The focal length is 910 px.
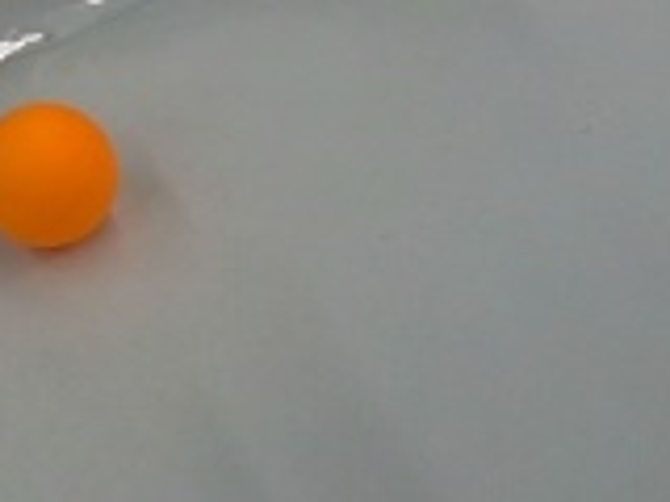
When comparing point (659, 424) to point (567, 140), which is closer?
point (659, 424)

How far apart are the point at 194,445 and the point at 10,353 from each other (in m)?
0.06

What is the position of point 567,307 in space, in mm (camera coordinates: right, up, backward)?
(61, -14, -252)

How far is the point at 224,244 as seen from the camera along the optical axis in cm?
26.0

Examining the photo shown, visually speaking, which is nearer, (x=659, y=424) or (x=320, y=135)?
(x=659, y=424)

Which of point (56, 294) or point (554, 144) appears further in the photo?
point (554, 144)

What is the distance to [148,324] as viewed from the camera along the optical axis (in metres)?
0.24

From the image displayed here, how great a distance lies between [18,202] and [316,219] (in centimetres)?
8.5

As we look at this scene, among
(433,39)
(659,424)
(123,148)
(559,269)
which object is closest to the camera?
(659,424)

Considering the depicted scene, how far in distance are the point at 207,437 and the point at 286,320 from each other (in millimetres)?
39

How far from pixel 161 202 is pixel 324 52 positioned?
0.09 m

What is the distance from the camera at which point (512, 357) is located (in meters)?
0.24

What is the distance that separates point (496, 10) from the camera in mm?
340

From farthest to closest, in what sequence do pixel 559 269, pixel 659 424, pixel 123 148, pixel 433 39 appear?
pixel 433 39
pixel 123 148
pixel 559 269
pixel 659 424

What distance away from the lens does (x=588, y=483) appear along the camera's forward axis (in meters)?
0.22

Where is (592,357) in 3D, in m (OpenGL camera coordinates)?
(0.064, -0.026, -0.241)

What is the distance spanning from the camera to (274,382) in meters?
0.23

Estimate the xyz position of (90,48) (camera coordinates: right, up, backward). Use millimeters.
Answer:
(-89, 73, -317)

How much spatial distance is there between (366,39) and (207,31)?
0.190ft

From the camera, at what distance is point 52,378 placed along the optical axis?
22.8cm

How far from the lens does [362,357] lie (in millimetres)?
238

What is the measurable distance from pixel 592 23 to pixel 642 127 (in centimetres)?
5.7

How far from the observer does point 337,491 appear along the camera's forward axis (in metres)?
0.21
